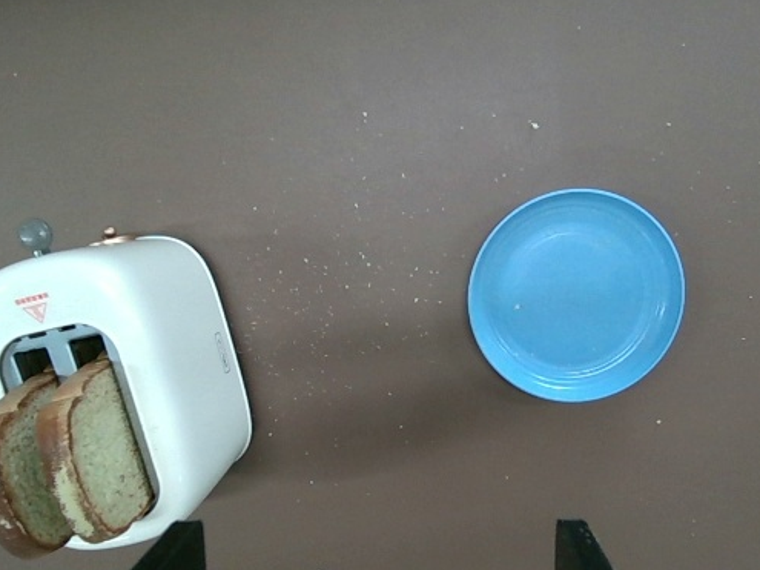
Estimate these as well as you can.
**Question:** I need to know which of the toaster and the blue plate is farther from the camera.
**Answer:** The blue plate.

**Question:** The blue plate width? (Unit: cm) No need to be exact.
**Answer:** 20 centimetres.

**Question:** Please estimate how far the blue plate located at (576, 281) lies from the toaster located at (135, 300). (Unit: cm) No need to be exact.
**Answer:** 38 centimetres.

